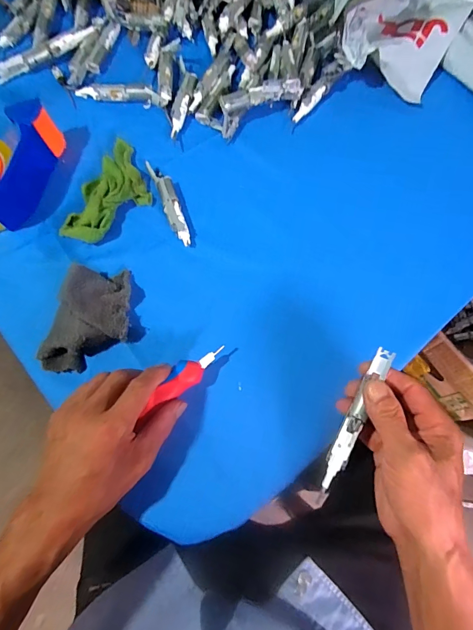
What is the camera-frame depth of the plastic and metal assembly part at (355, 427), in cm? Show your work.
Edges: (386, 351), (321, 491)
True size across the view ≈ 13.6 cm
Size in pixels = √((386 − 321)² + (491 − 351)²) = 154 px
Focal length ≈ 360 px
Distance = focal length × true size / size in pixels = 360 × 13.6 / 154 = 31.8 cm
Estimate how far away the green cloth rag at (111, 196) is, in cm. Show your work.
Edges: (130, 145), (64, 237)
True size across the view ≈ 13.8 cm
Size in pixels = √((130 − 64)² + (237 − 145)²) = 113 px
Distance = focal length × true size / size in pixels = 360 × 13.8 / 113 = 44.0 cm
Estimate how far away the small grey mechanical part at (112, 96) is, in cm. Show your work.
Edges: (75, 91), (160, 97)
True size across the view ≈ 11.6 cm
Size in pixels = √((160 − 75)² + (97 − 91)²) = 85 px
Distance = focal length × true size / size in pixels = 360 × 11.6 / 85 = 49.1 cm
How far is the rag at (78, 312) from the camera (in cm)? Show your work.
Edges: (105, 273), (69, 373)
True size across the view ≈ 11.4 cm
Size in pixels = √((105 − 69)² + (373 − 273)²) = 106 px
Distance = focal length × true size / size in pixels = 360 × 11.4 / 106 = 38.7 cm
